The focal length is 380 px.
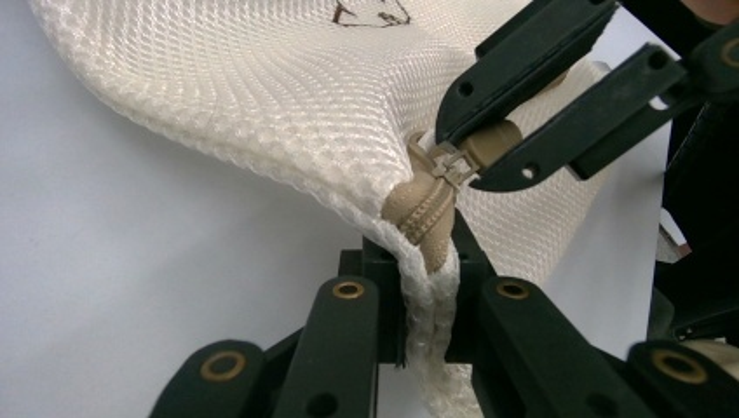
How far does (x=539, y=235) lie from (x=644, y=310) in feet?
0.228

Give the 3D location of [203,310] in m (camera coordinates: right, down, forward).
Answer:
(-0.043, 0.026, 0.098)

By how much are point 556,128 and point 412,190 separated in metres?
0.032

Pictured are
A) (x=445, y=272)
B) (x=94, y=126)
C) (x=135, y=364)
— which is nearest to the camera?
(x=445, y=272)

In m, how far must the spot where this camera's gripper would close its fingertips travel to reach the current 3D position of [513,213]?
0.065

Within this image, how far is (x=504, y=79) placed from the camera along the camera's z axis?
2.98 inches

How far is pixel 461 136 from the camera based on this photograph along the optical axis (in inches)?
2.93

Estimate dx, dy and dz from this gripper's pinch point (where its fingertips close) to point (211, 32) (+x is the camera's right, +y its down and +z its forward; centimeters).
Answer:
(-5.9, -6.3, 0.5)

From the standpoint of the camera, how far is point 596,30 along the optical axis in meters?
0.076

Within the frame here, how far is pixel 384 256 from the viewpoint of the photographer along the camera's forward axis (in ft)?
0.229

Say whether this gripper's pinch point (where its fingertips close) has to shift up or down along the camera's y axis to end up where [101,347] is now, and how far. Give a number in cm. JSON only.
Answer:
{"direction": "down", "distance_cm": 2.4}

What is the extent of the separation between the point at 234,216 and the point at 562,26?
0.096m

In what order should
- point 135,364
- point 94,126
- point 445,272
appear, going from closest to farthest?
point 445,272 → point 135,364 → point 94,126

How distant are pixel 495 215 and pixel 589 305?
2.53 inches

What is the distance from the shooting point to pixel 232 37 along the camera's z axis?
0.123 meters

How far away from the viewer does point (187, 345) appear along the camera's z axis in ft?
0.305

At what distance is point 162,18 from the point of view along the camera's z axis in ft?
0.353

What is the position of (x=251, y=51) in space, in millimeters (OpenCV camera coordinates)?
(-38, -51, 121)

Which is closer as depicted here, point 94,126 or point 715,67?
point 715,67

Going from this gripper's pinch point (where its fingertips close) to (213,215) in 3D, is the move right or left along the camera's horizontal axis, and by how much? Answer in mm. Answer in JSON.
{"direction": "left", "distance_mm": 56}

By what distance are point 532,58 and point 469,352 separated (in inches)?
2.34

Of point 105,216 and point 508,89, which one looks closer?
point 508,89

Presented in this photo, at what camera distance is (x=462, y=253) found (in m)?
0.069

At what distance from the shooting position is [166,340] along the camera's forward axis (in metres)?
0.092

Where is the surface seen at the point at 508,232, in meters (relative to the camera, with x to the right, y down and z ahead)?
(0.054, 0.009, 0.147)

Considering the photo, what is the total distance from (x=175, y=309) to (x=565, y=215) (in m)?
0.166

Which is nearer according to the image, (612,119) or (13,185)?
(612,119)
